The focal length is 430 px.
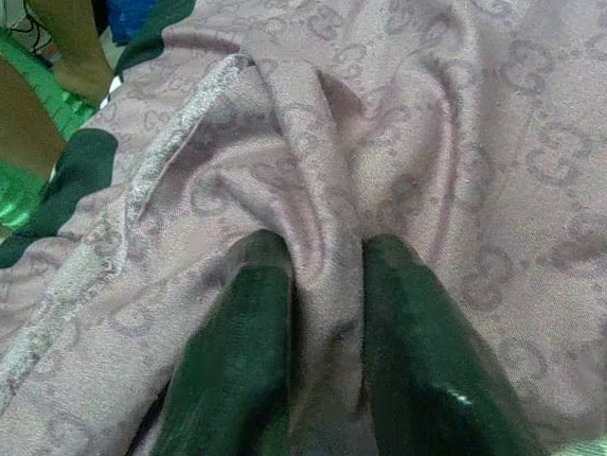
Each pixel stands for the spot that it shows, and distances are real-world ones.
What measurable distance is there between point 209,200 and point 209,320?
4.9cm

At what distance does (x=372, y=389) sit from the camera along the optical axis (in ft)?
0.245

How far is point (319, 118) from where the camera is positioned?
98 millimetres

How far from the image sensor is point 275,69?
4.18 inches

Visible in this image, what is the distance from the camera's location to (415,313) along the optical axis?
6.5cm

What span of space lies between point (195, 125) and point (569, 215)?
0.312 feet

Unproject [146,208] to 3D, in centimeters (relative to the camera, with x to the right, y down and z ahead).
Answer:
(-4.2, -0.5, 11.3)

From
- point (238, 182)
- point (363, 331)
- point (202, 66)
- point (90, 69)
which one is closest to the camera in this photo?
point (363, 331)

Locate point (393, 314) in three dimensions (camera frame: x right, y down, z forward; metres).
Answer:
(0.014, 0.014, 0.068)

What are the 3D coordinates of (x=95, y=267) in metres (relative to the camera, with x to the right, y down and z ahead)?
(-0.055, 0.011, 0.113)

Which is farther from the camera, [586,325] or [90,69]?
[90,69]

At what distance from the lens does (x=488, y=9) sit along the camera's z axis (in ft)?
0.400

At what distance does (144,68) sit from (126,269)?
0.193 metres

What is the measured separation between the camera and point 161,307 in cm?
9.2

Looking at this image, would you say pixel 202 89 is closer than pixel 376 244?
No

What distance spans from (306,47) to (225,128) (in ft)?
0.180

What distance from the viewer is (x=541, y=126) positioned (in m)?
0.115

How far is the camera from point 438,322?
0.209ft

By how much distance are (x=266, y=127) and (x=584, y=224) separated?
8.1cm

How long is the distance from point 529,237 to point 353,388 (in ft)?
0.190

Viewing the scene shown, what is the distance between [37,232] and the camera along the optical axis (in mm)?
202

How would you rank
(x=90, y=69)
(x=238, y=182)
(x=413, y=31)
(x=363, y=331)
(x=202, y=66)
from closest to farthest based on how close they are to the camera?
1. (x=363, y=331)
2. (x=238, y=182)
3. (x=413, y=31)
4. (x=202, y=66)
5. (x=90, y=69)
